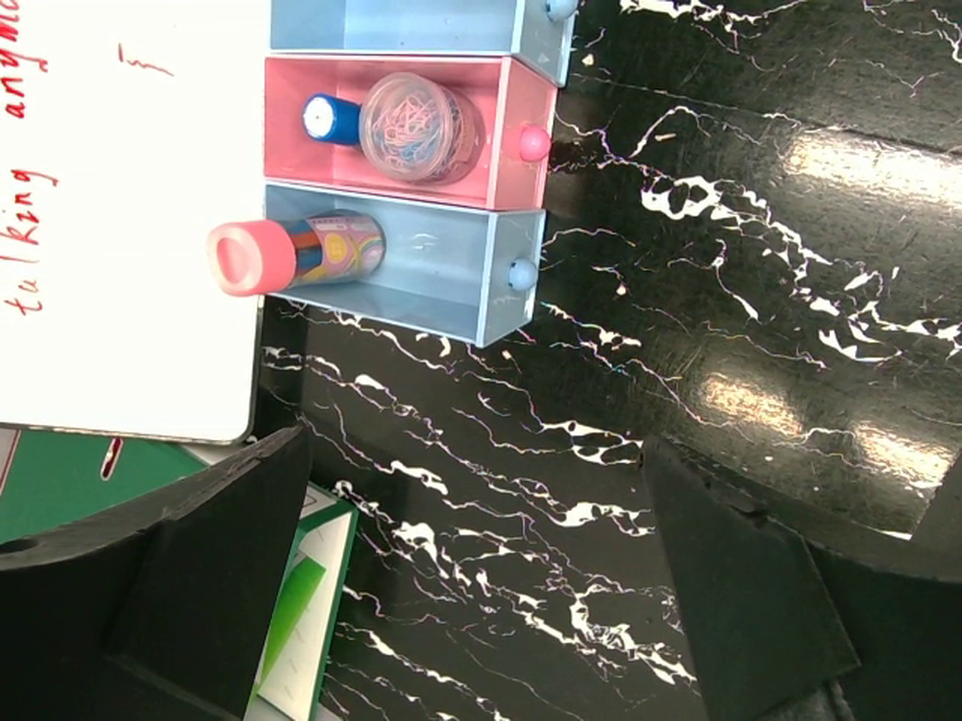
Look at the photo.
Q1. To put the pink-capped cylinder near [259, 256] where the pink rectangular plastic bin near [513, 98] is, should it go right or left in the photo?
A1. right

Q2. To head to the pink-capped cylinder, should the pink rectangular plastic bin near [513, 98] move down or up in the image?
A2. down

